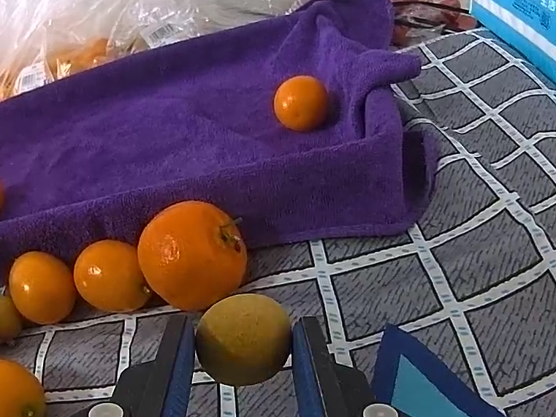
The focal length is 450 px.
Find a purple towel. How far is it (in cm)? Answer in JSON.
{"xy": [94, 151], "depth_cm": 30.7}
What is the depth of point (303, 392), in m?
0.094
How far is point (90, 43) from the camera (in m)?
0.421
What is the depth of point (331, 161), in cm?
17.8
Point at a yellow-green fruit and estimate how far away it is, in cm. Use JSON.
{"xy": [244, 332], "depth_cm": 11.6}
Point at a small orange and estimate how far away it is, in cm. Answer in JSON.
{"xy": [42, 290], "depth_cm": 18.5}
